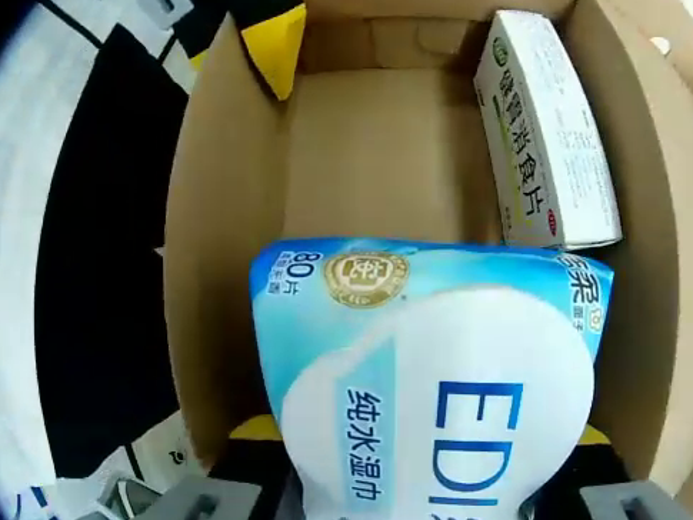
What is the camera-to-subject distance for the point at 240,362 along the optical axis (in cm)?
11.1

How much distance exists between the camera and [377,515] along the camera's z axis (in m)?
0.06

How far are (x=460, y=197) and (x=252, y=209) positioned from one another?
105mm

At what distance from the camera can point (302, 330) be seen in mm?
68

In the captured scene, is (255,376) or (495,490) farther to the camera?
(255,376)

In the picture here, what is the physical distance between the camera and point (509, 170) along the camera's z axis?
12.4cm

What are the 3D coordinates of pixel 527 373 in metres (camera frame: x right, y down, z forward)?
(0.036, 0.023, 0.050)

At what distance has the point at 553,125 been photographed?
0.276ft

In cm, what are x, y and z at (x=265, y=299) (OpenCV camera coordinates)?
(-2.0, 0.9, 7.2)

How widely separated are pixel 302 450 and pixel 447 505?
0.129 feet

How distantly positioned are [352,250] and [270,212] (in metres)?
0.09

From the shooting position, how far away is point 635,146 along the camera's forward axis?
6.5 centimetres

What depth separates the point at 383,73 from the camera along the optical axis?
163 mm

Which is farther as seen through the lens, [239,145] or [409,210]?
[409,210]

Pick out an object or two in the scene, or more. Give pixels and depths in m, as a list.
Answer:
- box floor [373,149]: 0.160 m

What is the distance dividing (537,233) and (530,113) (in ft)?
0.16

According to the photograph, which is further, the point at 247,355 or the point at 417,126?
the point at 417,126

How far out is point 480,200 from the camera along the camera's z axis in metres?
0.15
